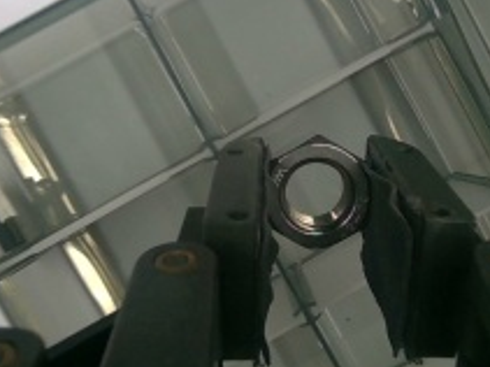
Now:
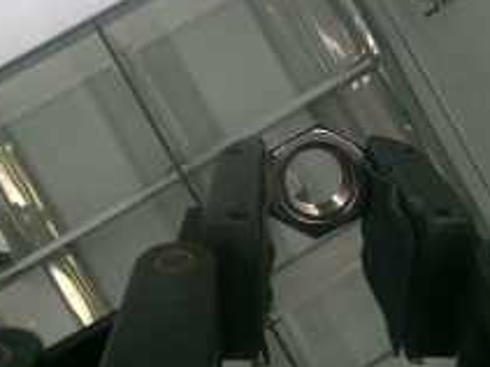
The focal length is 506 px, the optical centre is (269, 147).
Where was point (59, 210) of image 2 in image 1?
[77, 187]
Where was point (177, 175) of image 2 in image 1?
[210, 152]
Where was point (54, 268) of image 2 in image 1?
[73, 251]
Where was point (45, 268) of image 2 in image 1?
[63, 251]
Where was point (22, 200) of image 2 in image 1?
[37, 175]
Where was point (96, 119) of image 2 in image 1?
[117, 88]
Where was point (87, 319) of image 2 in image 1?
[108, 307]
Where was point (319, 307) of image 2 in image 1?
[357, 297]
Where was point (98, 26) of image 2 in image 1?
out of view
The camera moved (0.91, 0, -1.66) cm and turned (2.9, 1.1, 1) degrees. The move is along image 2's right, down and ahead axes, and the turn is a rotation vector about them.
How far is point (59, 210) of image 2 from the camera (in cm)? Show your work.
In image 1: (77, 187)
Lens distortion: small
Corrected for the turn = (77, 187) rotated by (-2.9, -1.1, -1) degrees = (66, 217)
Parallax in x = 66 - 59 = 7 px, too small to triangulate
Depth by eye ≈ 17.3 cm
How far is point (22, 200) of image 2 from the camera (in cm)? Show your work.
In image 1: (37, 175)
Lens distortion: small
Corrected for the turn = (37, 175) rotated by (-2.9, -1.1, -1) degrees = (25, 205)
Parallax in y = 205 - 200 = 5 px, too small to triangulate
Depth by eye ≈ 17.2 cm
